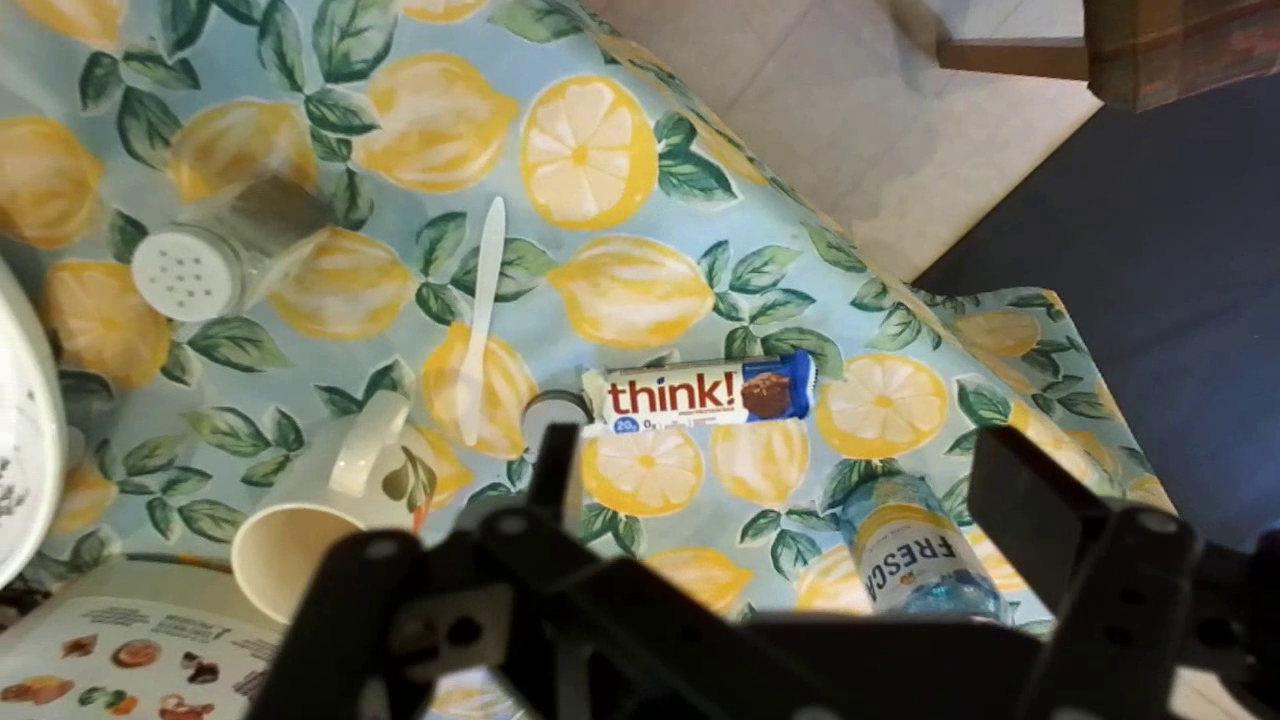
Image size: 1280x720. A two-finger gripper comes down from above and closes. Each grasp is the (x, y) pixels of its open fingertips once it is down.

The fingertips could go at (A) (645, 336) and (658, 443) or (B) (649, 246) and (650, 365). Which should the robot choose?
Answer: A

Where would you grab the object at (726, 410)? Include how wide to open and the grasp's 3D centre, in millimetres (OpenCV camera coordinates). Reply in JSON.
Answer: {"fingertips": [[672, 333], [686, 437]], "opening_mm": 70, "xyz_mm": [22, 16, 437]}

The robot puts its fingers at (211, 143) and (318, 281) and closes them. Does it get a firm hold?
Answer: No

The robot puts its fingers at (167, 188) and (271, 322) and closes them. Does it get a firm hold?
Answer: Yes

